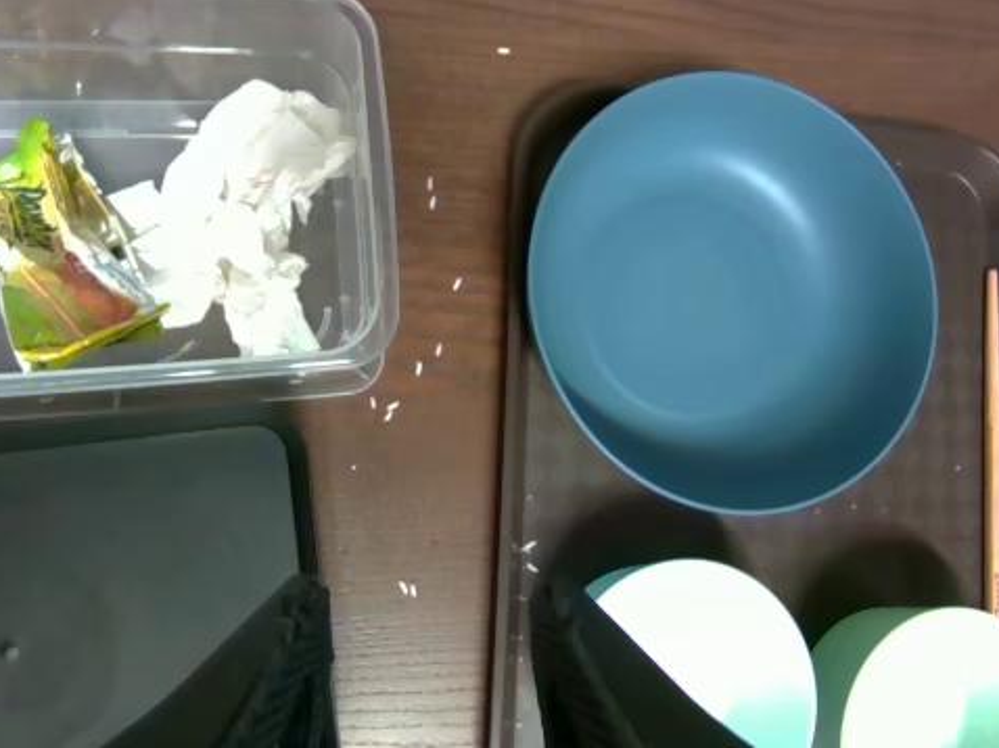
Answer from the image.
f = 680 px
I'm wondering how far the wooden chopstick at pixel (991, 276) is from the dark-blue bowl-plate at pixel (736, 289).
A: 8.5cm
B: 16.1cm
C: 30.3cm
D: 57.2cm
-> B
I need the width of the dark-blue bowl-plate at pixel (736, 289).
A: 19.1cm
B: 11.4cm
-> A
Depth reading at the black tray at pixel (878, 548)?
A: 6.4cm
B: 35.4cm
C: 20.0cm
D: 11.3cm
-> B
